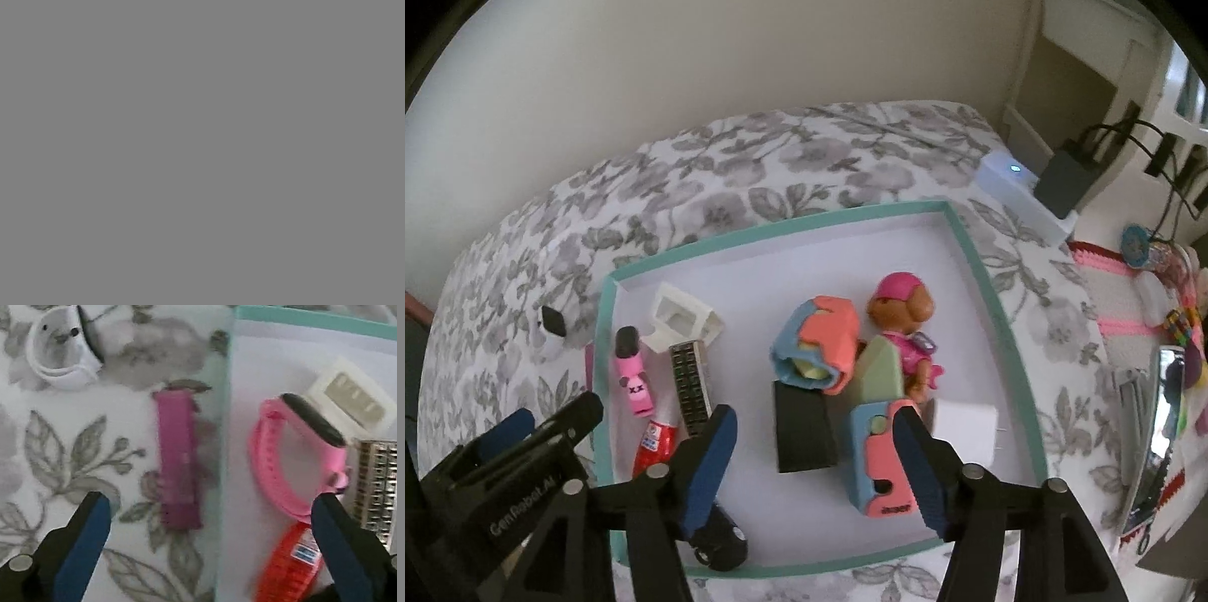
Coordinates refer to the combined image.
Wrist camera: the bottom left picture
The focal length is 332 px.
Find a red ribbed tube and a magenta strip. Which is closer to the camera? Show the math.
Red ribbed tube: at (288, 571), depth ≈ 14.9 cm
Magenta strip: at (177, 458), depth ≈ 18.1 cm
Depths: 14.9 < 18.1
Closer: red ribbed tube
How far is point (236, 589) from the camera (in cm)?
16.1
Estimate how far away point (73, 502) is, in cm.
17.5
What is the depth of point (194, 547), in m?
0.171
